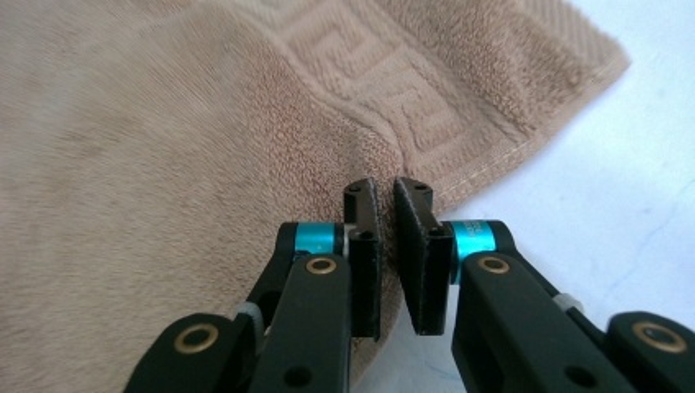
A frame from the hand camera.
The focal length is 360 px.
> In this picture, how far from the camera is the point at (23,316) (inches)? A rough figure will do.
4
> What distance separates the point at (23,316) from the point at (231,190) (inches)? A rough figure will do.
3
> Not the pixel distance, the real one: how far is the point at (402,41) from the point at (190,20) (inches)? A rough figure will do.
4
